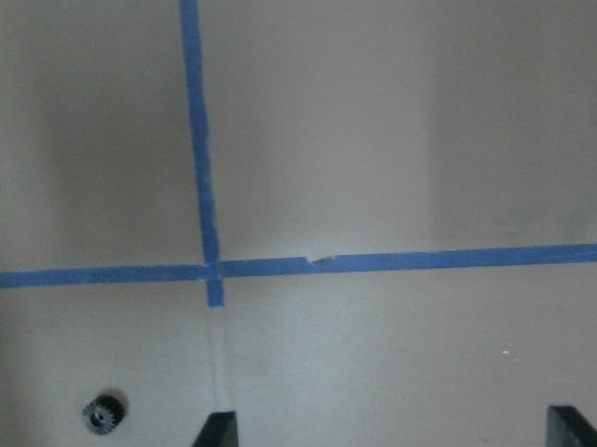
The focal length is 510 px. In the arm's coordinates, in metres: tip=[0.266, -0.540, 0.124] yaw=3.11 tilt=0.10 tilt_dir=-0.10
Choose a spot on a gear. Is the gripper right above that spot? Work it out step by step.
Gear: pixel (105, 412)
Where the gripper would land: (394, 315)
Error right in the image ≈ -0.175 m
Error up in the image ≈ -0.060 m
Image right, in the arm's axes = (cos(yaw), sin(yaw)) = (cos(3.11), sin(3.11)) = (-1.000, 0.032)
Image up, in the arm's axes = (-sin(yaw), cos(yaw)) = (-0.032, -1.000)
Move = error right · image right + error up · image up = -0.175 · (-1.000, 0.032) + (-0.060) · (-0.032, -1.000) = (0.177, 0.054) m
Goal = tip + move = (0.266, -0.540) + (0.177, 0.054) = (0.443, -0.486) m
Length of the move = √(0.177² + 0.054²) = 0.185 m
Lined up (within 0.02 m)? 0.185 ≥ 0.02, so no
